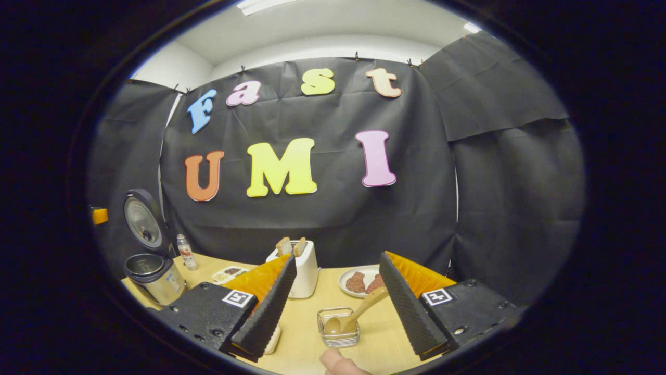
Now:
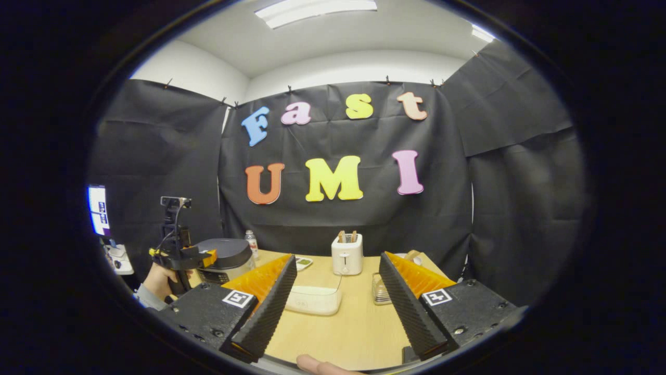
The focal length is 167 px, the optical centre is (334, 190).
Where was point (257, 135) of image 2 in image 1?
[201, 120]
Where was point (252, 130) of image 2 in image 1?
[196, 116]
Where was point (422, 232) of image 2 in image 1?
[396, 234]
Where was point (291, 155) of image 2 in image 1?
[232, 141]
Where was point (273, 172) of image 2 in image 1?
[212, 162]
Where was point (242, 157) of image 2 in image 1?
[184, 146]
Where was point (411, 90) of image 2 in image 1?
[384, 67]
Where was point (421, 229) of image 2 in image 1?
[394, 231]
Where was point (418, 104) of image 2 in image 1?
[391, 81]
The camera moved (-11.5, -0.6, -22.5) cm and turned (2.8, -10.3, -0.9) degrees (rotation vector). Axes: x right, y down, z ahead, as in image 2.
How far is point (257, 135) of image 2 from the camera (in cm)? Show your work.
Same point in image 1: (201, 120)
Lens distortion: too large to triangulate
Depth by eye ≈ 111.8 cm
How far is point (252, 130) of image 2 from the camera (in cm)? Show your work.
Same point in image 1: (196, 116)
Lens distortion: too large to triangulate
Depth by eye ≈ 112.7 cm
